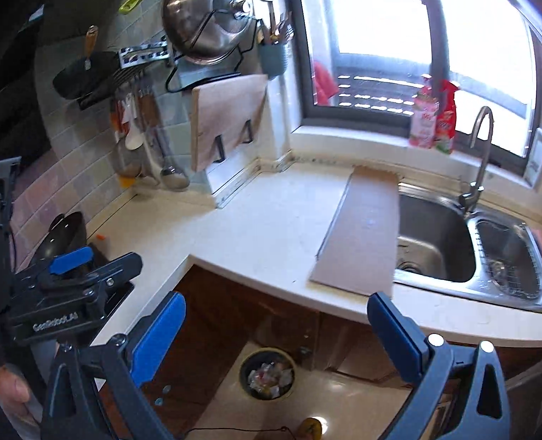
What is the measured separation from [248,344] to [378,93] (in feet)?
4.28

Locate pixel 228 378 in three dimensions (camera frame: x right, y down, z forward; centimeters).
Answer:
(-21.9, 78.8, 86.3)

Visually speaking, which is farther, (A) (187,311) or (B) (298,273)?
(A) (187,311)

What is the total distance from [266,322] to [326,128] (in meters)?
0.74

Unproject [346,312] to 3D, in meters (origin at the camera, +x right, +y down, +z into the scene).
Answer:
(0.139, 0.170, 0.357)

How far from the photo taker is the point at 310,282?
1.339 feet

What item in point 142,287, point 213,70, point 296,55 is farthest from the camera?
point 296,55

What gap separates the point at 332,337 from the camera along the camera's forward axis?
0.50 m

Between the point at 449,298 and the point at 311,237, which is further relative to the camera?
the point at 311,237

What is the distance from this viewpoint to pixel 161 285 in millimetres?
450

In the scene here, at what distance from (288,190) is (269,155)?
0.621 ft

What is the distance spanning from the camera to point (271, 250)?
49.2 centimetres

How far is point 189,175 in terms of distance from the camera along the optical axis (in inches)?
25.34

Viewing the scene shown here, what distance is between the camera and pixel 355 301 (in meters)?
0.36

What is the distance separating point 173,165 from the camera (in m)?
0.63

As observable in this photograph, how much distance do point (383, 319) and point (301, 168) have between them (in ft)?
2.44

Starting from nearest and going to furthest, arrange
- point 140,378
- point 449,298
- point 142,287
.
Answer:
point 140,378 → point 449,298 → point 142,287

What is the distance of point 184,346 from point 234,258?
1.251ft

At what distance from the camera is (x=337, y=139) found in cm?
72.8

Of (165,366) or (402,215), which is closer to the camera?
(165,366)

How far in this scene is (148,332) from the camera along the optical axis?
0.07 metres

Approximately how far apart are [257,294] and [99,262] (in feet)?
1.77

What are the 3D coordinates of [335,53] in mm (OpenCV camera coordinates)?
(250, -671, 654)
